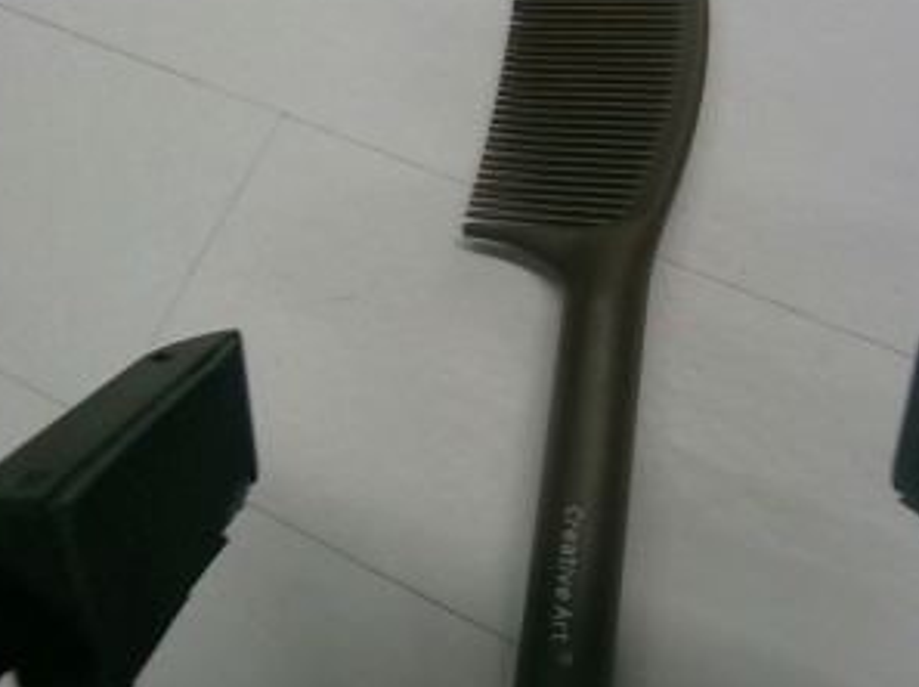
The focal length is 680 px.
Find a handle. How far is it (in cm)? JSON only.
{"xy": [570, 604], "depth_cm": 12.9}
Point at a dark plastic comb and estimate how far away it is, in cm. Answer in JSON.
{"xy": [598, 97], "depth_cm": 17.0}
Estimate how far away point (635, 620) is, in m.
0.14
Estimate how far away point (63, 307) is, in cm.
17.5
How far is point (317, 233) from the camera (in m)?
0.17
